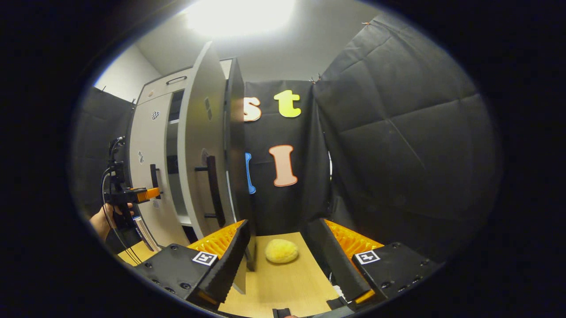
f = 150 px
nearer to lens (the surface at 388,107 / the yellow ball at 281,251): surface at 388,107
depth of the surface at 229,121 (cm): 39.0
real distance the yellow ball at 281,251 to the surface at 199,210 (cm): 48.3
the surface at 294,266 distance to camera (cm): 44.9
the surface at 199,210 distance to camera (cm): 17.6
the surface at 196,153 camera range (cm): 19.9
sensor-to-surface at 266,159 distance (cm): 89.3
